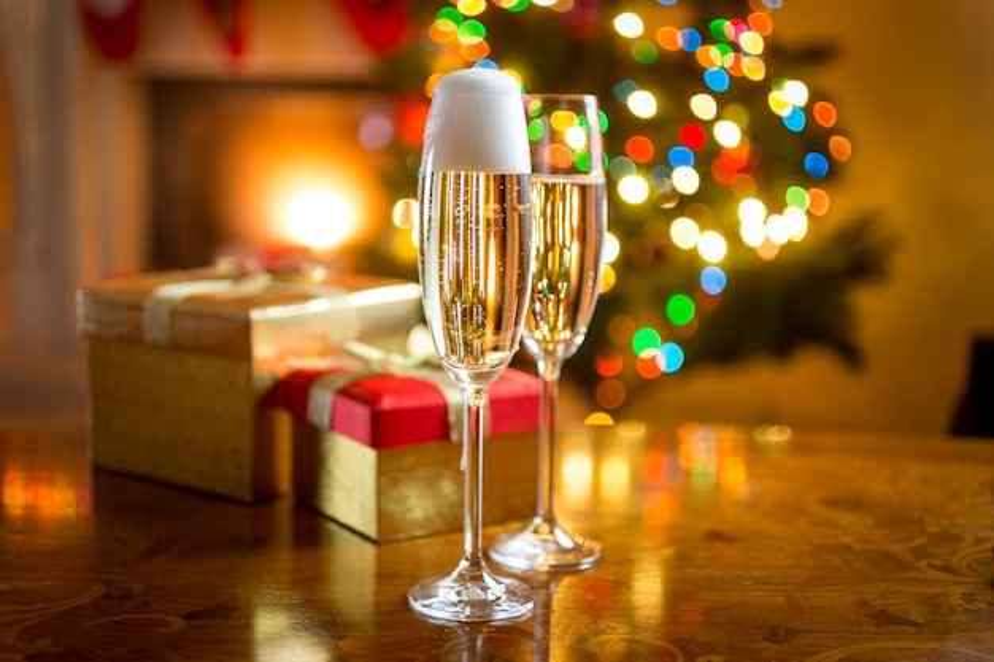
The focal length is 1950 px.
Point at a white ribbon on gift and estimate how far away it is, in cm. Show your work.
Position in the image: (191, 289)
Edge pixels: (145, 319), (267, 273)
Apparent size = √((267 − 145)² + (319 − 273)²) = 130 px
Physical size ≈ 6.9 cm
Depth = focal length × physical size ÷ apparent size = 1950 × 6.9 ÷ 130 = 103.5 cm
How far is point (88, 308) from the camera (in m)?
1.070
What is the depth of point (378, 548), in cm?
91.9
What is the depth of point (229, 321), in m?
0.997
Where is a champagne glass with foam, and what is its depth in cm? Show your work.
Position in the image: (475, 297)
Edge pixels: (470, 621), (475, 69)
Apparent size = √((475 − 470)² + (621 − 69)²) = 552 px
Physical size ≈ 23.3 cm
Depth = focal length × physical size ÷ apparent size = 1950 × 23.3 ÷ 552 = 82.3 cm
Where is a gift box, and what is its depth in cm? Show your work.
Position in the image: (215, 369)
Edge pixels: (91, 419), (418, 289)
Apparent size = √((418 − 91)² + (419 − 289)²) = 352 px
Physical size ≈ 18.5 cm
Depth = focal length × physical size ÷ apparent size = 1950 × 18.5 ÷ 352 = 102.5 cm
